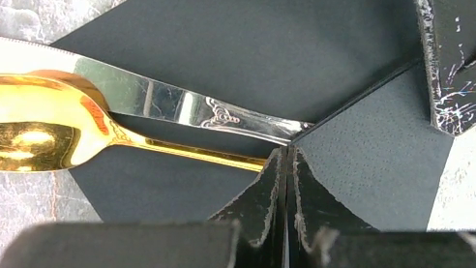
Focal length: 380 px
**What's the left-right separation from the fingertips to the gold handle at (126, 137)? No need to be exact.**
0.07 meters left

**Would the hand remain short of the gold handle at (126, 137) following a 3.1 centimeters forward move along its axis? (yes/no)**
no

